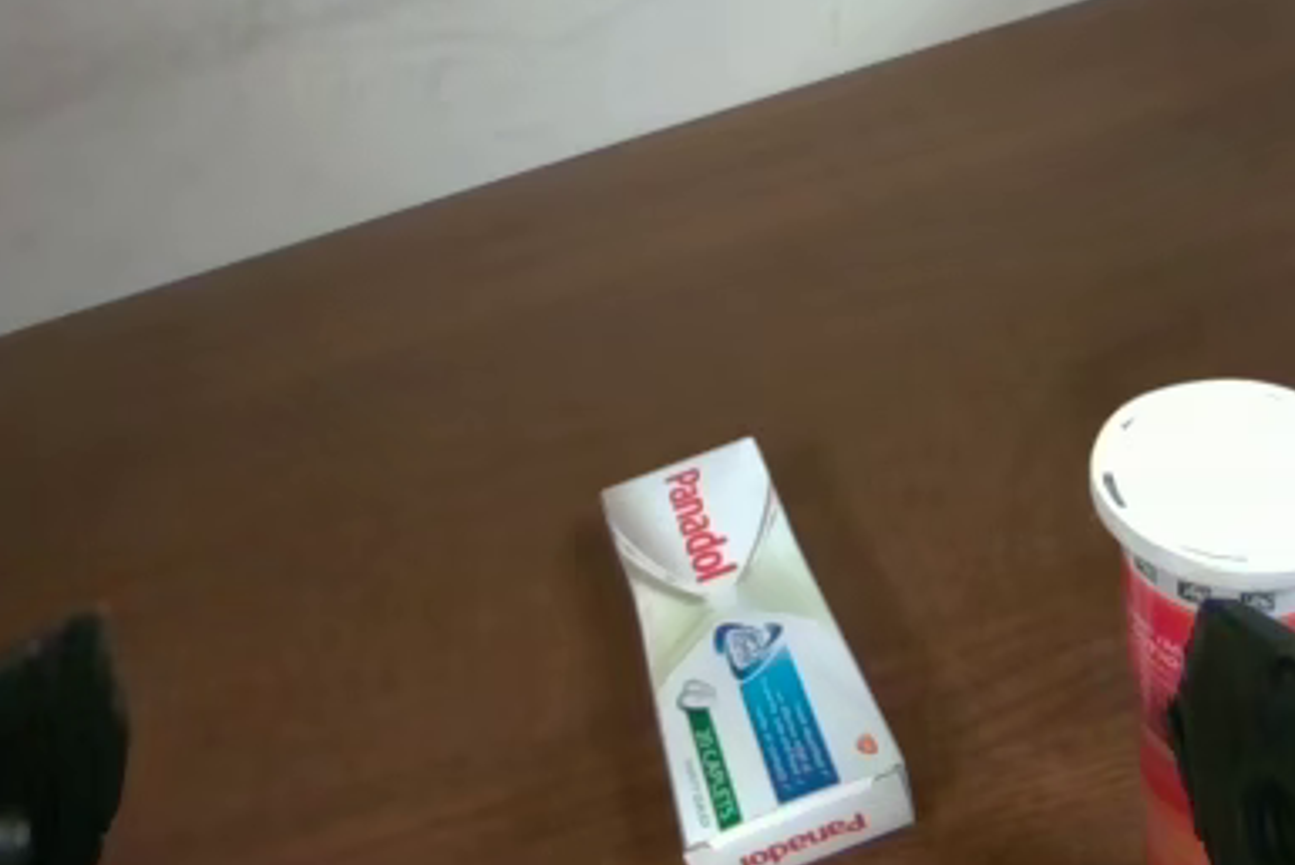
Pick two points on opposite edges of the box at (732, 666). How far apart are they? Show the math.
Physical span ≈ 4.8 cm
Endpoints: (652, 694), (834, 633)
Apparent span = √((834 − 652)² + (694 − 633)²) = 192 px
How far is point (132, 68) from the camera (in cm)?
58.3
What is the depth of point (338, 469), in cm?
43.6
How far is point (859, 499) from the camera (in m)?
0.345
